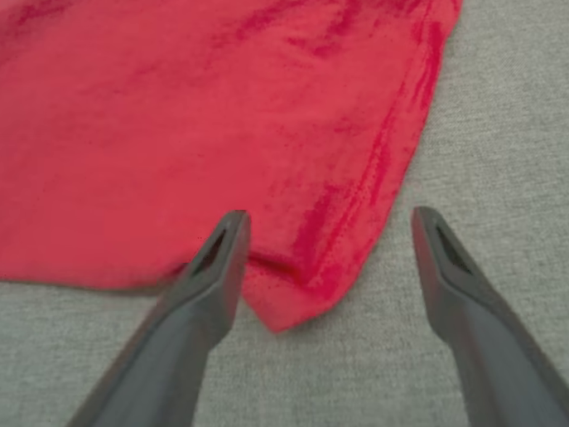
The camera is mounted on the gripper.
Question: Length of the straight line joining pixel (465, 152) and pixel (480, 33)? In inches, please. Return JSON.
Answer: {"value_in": 2.9}

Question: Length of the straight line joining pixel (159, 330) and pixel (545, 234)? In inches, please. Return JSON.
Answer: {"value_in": 4.5}

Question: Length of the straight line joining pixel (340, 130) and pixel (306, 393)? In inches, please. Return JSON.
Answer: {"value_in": 3.6}

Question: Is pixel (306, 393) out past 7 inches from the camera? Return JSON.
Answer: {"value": false}

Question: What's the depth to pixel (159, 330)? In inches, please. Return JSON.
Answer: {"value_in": 3.0}

